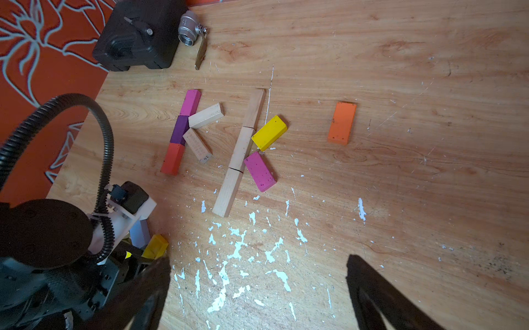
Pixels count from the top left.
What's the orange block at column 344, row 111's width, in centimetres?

3.0 cm.

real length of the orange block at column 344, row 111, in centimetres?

6.5 cm.

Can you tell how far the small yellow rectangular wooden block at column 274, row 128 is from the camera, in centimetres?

32.2 cm.

